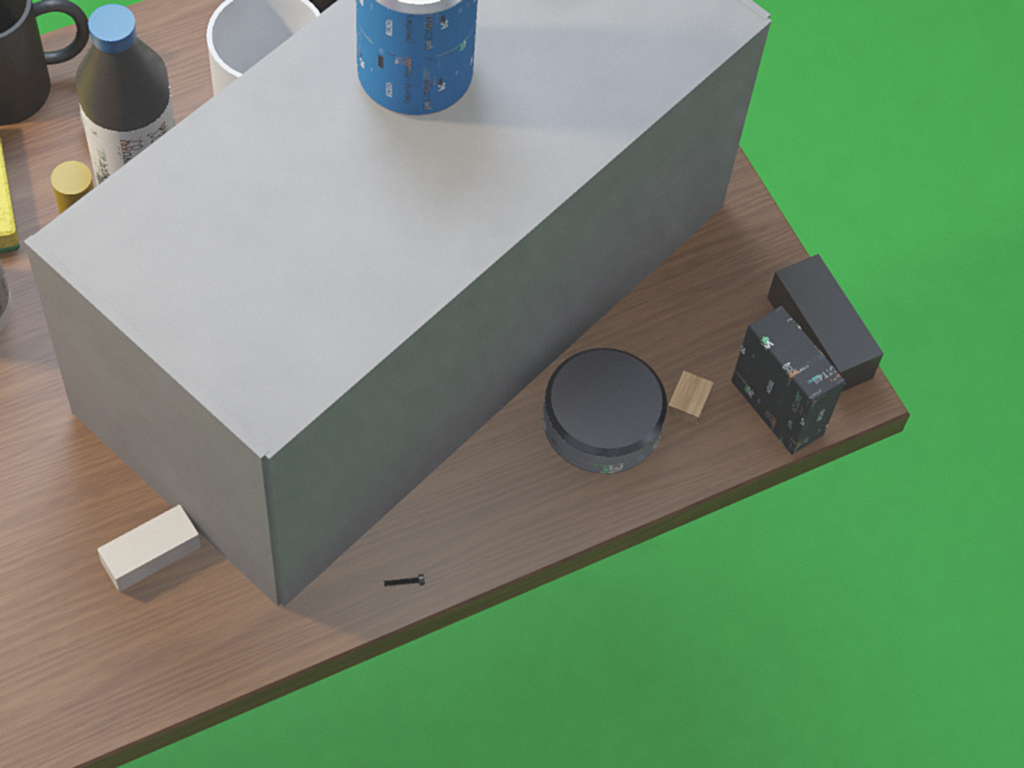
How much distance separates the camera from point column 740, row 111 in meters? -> 1.45 m.
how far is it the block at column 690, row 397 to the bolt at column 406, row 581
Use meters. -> 0.24 m.
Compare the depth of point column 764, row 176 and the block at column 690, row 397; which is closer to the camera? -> The block at column 690, row 397.
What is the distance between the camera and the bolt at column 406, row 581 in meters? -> 1.40 m.
